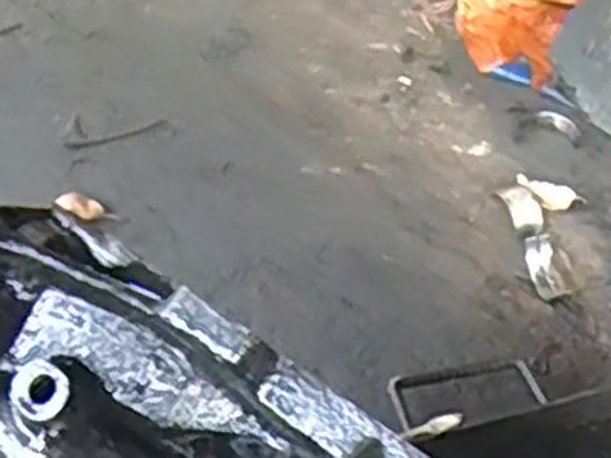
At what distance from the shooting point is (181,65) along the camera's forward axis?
3.774 ft

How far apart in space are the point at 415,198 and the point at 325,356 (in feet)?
0.770

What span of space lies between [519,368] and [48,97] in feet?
2.032

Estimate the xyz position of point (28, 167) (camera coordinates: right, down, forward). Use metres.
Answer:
(-0.299, -0.066, 1.021)

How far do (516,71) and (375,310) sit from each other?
42.5 centimetres

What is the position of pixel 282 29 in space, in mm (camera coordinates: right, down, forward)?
(-30, -258, 1213)

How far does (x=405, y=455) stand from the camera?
0.359 metres

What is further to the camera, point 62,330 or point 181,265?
point 181,265

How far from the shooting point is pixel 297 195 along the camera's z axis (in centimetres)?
101.1

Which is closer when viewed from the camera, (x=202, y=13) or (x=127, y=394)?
(x=127, y=394)

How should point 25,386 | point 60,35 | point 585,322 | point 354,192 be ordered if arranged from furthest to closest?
point 60,35 → point 354,192 → point 585,322 → point 25,386

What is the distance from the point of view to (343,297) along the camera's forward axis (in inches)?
36.75

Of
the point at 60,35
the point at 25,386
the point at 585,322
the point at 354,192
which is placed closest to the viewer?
the point at 25,386

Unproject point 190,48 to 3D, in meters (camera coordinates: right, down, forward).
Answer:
(-0.143, -0.225, 1.167)

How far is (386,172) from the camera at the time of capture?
1051 millimetres

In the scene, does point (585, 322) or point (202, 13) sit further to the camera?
point (202, 13)

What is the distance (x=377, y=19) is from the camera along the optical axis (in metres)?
1.246

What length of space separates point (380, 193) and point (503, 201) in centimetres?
13.1

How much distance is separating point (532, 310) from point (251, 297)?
0.273 m

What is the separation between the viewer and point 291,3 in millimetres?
1248

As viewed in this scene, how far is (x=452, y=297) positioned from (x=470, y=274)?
3.7 cm

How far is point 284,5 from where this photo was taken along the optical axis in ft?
4.082

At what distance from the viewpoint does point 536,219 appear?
39.32 inches
